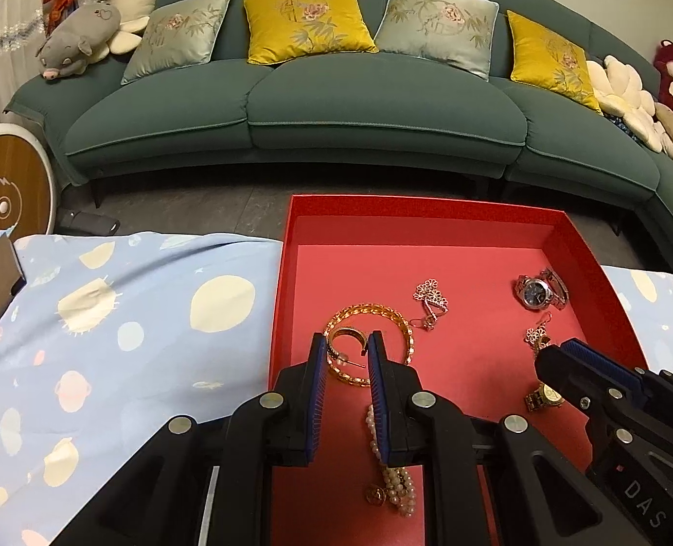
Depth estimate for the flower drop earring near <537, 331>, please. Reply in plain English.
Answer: From the look of it, the flower drop earring near <537, 331> is 18.8 centimeters from the camera.
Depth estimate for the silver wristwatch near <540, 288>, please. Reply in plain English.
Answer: From the look of it, the silver wristwatch near <540, 288> is 19.4 centimeters from the camera.
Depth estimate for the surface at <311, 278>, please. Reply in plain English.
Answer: From the look of it, the surface at <311, 278> is 21.8 centimeters from the camera.
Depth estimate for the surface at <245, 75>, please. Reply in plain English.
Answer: From the look of it, the surface at <245, 75> is 67.4 centimeters from the camera.
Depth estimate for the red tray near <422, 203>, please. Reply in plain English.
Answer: From the look of it, the red tray near <422, 203> is 21.0 centimeters from the camera.
